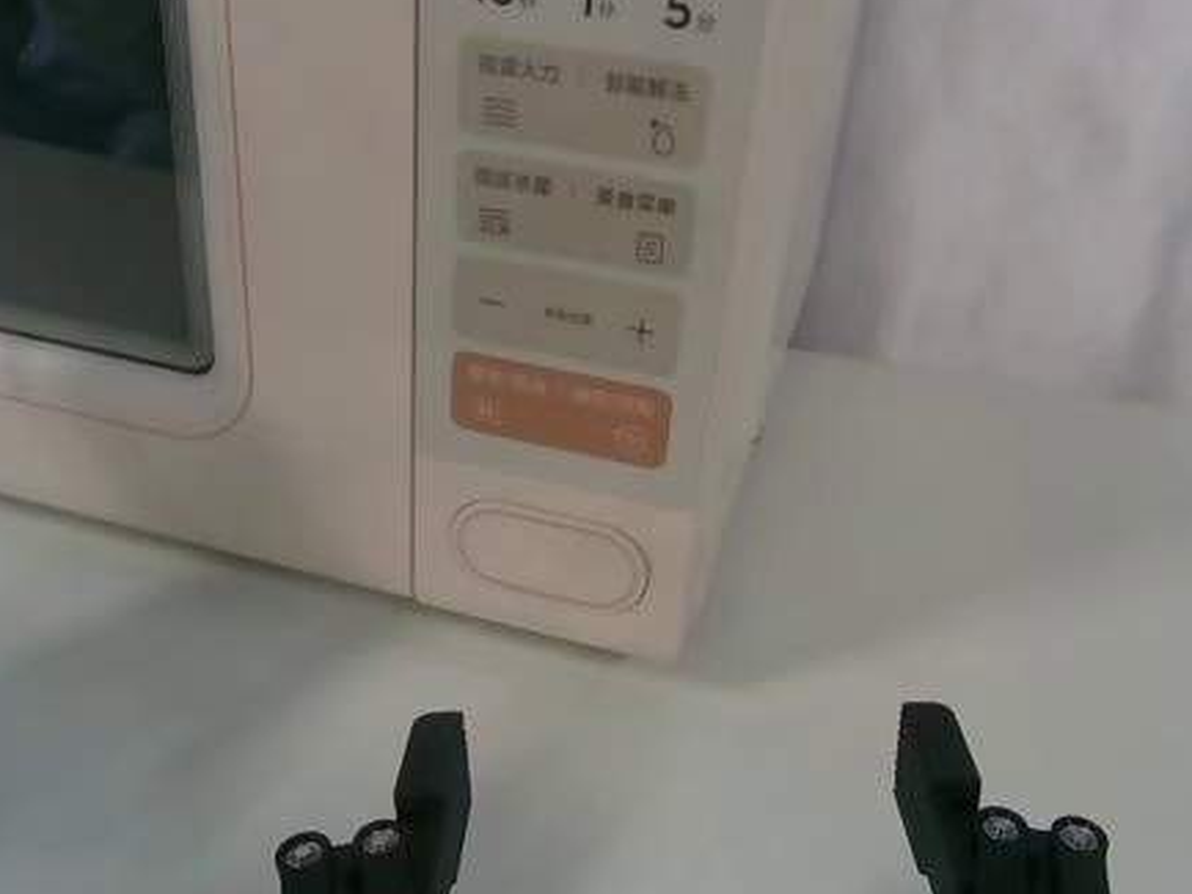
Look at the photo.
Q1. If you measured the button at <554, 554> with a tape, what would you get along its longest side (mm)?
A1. around 55 millimeters

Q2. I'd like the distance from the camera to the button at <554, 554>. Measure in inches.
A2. The camera is 11.7 inches from the button at <554, 554>.

